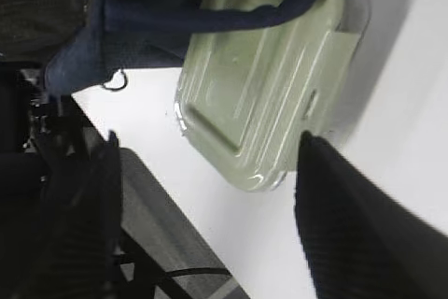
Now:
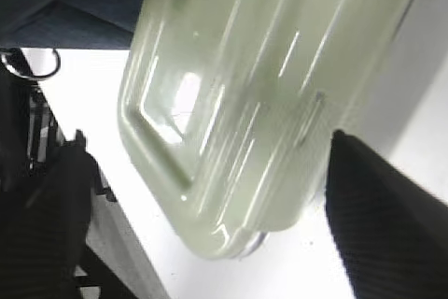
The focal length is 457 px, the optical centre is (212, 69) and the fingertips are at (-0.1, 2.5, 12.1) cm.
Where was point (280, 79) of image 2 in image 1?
[292, 84]
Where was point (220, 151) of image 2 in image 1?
[257, 128]
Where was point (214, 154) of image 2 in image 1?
[253, 130]
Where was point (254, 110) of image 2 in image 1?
[276, 103]
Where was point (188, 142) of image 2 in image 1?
[234, 124]
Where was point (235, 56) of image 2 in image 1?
[263, 72]
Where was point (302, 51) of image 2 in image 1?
[303, 69]
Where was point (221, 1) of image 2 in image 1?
[251, 40]
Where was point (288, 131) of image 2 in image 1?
[297, 113]
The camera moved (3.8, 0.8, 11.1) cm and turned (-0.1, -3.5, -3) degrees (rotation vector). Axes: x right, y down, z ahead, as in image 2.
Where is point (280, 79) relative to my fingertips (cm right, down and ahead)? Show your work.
In image 1: (292, 84)
Lens distortion: small
Corrected for the turn = (292, 84) rotated by (0.1, 3.5, 3) degrees = (320, 88)
Parallax in x = 320 − 280 = 40 px
Pixels from centre = 320 − 212 = 108 px
Depth = (focal length × move right − pixels from centre × move ahead) ÷ parallax = (457 × 3.8 − 108 × 11.1) ÷ 40 = (1736.6 − 1198.8) ÷ 40 = 537.8 ÷ 40 = 13.4 cm
Right of the camera = (x − centre x) × depth ÷ focal length = (280 − 212) × 13.4 ÷ 457 = 2.0 cm
Down from the camera = (y − centre y) × depth ÷ focal length = (79 − 69) × 13.4 ÷ 457 = 0.3 cm
Offset = (right, down, depth) − fingertips = (2.0, 0.3, 13.4) − (-0.1, 2.5, 12.1) = (2.1, -2.2, 1.3) cm
Would the fingertips close on that exact spot? no
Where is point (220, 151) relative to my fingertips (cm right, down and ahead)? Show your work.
In image 1: (257, 128)
Lens distortion: small
Corrected for the turn = (257, 128) rotated by (0.1, 3.5, 3) degrees = (282, 131)
Parallax in x = 282 − 220 = 62 px
Pixels from centre = 282 − 212 = 70 px
Depth = (focal length × move right − pixels from centre × move ahead) ÷ parallax = (457 × 3.8 − 70 × 11.1) ÷ 62 = (1736.6 − 777) ÷ 62 = 959.6 ÷ 62 = 15.5 cm
Right of the camera = (x − centre x) × depth ÷ focal length = (220 − 212) × 15.5 ÷ 457 = 0.3 cm
Down from the camera = (y − centre y) × depth ÷ focal length = (151 − 69) × 15.5 ÷ 457 = 2.8 cm
Offset = (right, down, depth) − fingertips = (0.3, 2.8, 15.5) − (-0.1, 2.5, 12.1) = (0.4, 0.3, 3.4) cm
Would the fingertips close on that exact spot? no
